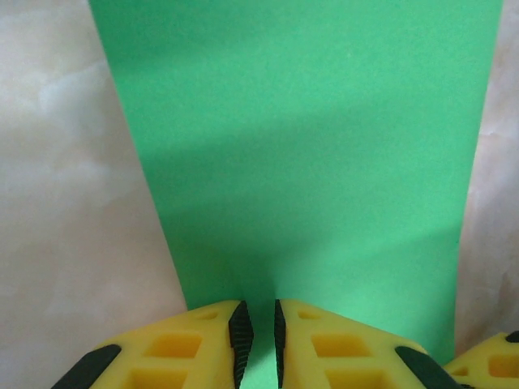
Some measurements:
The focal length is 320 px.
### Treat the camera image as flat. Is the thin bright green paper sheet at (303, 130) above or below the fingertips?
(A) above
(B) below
A

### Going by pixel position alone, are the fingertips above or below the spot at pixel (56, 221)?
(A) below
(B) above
A

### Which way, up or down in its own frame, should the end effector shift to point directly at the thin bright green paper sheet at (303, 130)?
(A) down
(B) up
B

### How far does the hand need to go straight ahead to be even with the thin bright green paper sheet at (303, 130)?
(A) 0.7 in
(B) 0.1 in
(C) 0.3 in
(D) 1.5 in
A

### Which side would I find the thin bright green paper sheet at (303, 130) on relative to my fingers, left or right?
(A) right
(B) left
A

